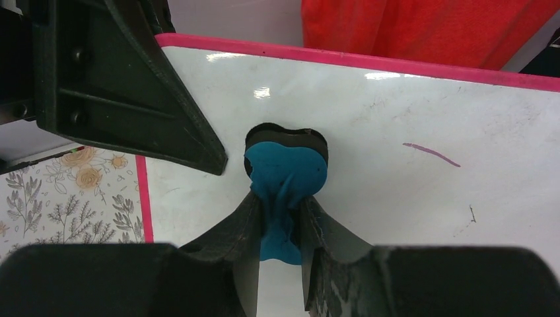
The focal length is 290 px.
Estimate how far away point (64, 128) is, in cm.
12.9
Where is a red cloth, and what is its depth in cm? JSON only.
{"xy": [469, 33], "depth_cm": 23.2}
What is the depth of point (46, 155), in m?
0.375
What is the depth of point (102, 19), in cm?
11.9
